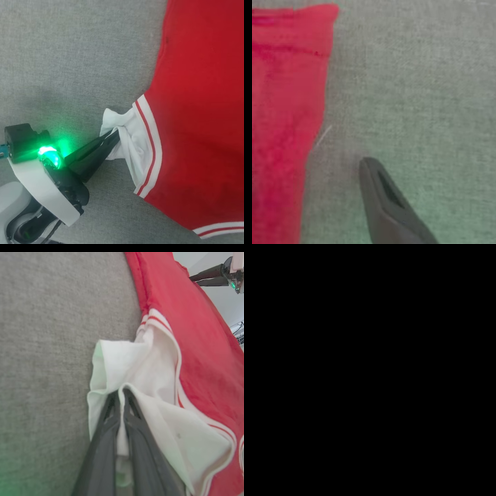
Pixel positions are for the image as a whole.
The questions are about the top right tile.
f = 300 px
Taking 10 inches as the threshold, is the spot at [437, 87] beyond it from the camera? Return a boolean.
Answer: false
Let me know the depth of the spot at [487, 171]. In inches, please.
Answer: By my estimate, the spot at [487, 171] is 5.9 inches from the camera.
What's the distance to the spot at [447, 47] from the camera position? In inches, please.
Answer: Looking through the camera, the spot at [447, 47] is about 5.9 inches away.
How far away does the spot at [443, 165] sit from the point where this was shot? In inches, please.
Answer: By my estimate, the spot at [443, 165] is 5.6 inches from the camera.
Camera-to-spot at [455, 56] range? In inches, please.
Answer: The spot at [455, 56] appears at a camera distance of 6.0 inches.
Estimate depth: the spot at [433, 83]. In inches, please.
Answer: The spot at [433, 83] has a depth from the camera of 5.8 inches.
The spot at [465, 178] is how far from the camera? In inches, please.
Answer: The camera is separated from the spot at [465, 178] by 5.7 inches.
